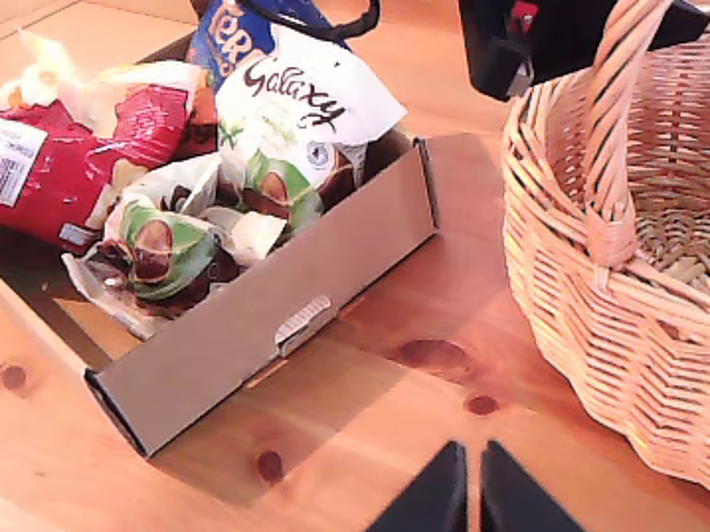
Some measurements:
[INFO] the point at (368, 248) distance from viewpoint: 47.1 cm
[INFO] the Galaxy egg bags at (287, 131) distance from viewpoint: 46.0 cm
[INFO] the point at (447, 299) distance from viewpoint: 47.0 cm
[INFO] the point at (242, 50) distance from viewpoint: 51.6 cm
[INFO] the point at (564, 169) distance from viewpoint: 41.5 cm
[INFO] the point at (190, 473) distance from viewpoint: 42.7 cm
